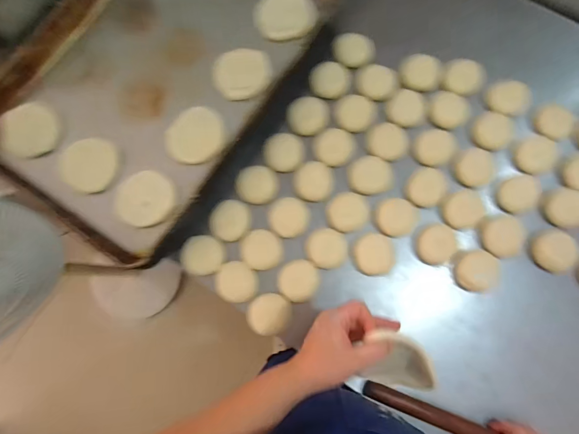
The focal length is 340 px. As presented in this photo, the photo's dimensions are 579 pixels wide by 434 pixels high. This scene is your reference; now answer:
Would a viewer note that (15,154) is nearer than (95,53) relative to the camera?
Yes

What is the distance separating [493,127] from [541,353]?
1.239 ft

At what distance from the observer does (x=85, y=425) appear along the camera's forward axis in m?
1.753

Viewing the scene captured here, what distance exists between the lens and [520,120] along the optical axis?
1.926 ft

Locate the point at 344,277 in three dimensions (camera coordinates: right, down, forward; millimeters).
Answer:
(92, 101, 574)

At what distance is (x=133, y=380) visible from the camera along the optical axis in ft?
6.309

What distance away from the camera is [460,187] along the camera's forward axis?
1.920 ft

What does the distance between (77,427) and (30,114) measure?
1.775m

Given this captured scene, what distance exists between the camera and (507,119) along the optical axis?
0.587m

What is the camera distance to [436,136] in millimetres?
601

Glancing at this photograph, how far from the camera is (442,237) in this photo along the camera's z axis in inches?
22.22

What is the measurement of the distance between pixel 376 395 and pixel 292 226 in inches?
11.62

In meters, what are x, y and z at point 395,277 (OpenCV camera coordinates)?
(0.177, 0.102, 0.575)

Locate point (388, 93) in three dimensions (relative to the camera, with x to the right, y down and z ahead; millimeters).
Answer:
(177, -220, 610)

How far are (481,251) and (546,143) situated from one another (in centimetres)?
21.4

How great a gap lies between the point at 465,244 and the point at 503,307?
11.6 centimetres

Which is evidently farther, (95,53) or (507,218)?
(95,53)

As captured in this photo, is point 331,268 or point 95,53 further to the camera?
point 95,53

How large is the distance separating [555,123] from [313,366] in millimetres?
570

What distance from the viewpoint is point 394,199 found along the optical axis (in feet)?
1.913

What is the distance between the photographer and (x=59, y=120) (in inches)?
23.52
